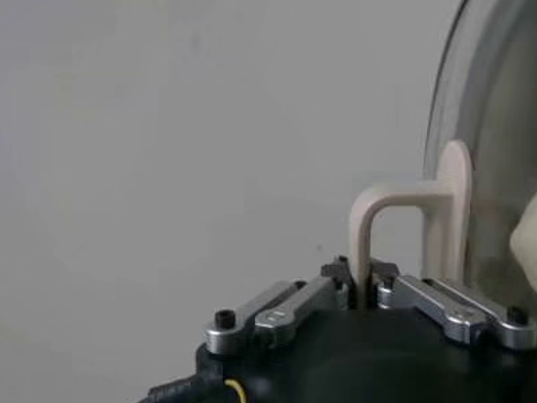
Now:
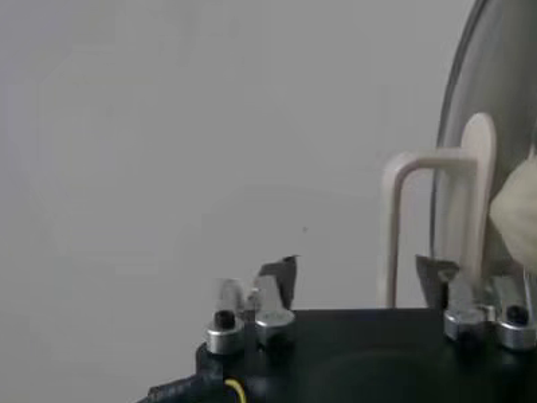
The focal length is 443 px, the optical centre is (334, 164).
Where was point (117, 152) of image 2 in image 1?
[126, 178]
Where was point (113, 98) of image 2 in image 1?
[120, 124]
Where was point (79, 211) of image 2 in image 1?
[90, 238]
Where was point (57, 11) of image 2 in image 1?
[62, 38]
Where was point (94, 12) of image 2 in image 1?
[99, 38]
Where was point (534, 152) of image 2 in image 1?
out of view
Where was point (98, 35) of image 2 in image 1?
[104, 61]
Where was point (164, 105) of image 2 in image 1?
[171, 129]
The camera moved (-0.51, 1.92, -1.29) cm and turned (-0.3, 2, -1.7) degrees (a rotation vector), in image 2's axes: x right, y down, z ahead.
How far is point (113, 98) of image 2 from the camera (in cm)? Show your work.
In image 1: (120, 124)
Lens distortion: small
Without the rotation = (120, 124) rotated by (0.3, -2, 1.7) degrees = (102, 114)
Parallax in y = 114 - 98 = 16 px
Pixels from centre = 114 - 164 = -50 px
Depth = (focal length × move down - pixels from centre × move ahead) / parallax = (443 × 1.92 - (-50) × (-1.29)) / 16 = (850.56 - 64.5) / 16 = 786.06 / 16 = 49.1 cm
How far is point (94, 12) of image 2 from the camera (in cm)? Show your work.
In image 1: (99, 38)
Lens distortion: small
Without the rotation = (99, 38) rotated by (0.3, -2, 1.7) degrees = (82, 26)
Parallax in y = 26 - 12 = 14 px
Pixels from centre = 26 - 164 = -138 px
Depth = (focal length × move down - pixels from centre × move ahead) / parallax = (443 × 1.92 - (-138) × (-1.29)) / 14 = (850.56 - 178.02) / 14 = 672.54 / 14 = 48.0 cm
